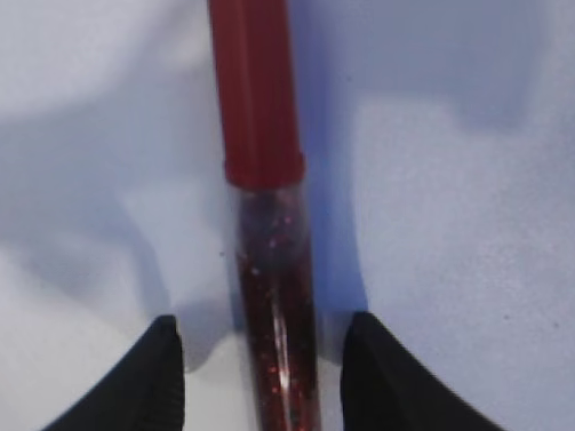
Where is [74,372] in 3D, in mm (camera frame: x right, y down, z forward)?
(-50, 37, 132)

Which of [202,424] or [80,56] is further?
[202,424]

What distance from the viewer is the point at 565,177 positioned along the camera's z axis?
4.19 inches

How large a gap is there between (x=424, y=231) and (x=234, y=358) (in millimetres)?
52

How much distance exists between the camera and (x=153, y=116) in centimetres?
10.1

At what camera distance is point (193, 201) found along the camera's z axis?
4.32 inches

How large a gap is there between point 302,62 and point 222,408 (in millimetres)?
86

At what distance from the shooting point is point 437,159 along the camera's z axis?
0.105m

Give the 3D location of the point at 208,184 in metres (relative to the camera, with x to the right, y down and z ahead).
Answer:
(-0.015, -0.006, 0.108)

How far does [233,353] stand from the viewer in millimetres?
129

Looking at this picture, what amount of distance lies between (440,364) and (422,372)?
0.124 ft

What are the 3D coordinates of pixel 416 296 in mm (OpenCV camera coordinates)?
(27, 17, 120)

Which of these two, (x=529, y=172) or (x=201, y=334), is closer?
(x=529, y=172)

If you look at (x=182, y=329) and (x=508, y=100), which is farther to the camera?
(x=182, y=329)

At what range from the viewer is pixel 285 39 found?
87 millimetres

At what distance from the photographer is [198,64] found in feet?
0.318

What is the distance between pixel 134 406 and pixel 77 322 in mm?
50

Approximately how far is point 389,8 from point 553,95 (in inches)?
1.28

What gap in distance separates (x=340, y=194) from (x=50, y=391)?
8.6 centimetres

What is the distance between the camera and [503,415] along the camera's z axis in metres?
0.136

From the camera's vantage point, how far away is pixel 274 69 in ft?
0.288
